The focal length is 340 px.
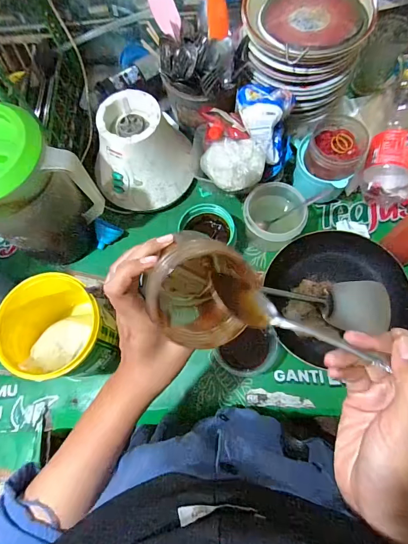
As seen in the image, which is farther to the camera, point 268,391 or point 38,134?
point 268,391

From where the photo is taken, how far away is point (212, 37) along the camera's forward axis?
0.562 meters

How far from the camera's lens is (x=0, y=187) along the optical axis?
42.7cm

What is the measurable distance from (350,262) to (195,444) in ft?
1.421

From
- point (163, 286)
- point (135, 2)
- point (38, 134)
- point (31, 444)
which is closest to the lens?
point (163, 286)

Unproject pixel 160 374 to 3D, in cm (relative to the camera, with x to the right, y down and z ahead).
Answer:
(-4.1, 9.7, 32.4)

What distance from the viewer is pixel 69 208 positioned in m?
0.552

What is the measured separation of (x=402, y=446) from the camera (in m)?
0.207

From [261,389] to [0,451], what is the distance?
0.430m

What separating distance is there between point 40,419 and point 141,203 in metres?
0.412

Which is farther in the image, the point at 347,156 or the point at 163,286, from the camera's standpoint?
the point at 347,156

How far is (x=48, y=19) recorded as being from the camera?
1.974 ft

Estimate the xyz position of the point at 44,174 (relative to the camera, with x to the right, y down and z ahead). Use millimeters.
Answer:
(-209, -128, 447)

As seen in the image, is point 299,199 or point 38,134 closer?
point 38,134

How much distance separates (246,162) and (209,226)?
0.137m

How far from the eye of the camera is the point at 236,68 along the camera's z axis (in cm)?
59.3

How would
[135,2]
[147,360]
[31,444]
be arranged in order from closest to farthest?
1. [147,360]
2. [31,444]
3. [135,2]

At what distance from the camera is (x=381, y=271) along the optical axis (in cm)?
58.7

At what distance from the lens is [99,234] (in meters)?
0.642

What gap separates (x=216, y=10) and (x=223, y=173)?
0.835 feet

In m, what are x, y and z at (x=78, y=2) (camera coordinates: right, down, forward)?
(-0.227, -0.488, 0.623)

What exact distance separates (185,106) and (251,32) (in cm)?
15.8

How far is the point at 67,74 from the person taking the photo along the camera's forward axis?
2.189ft
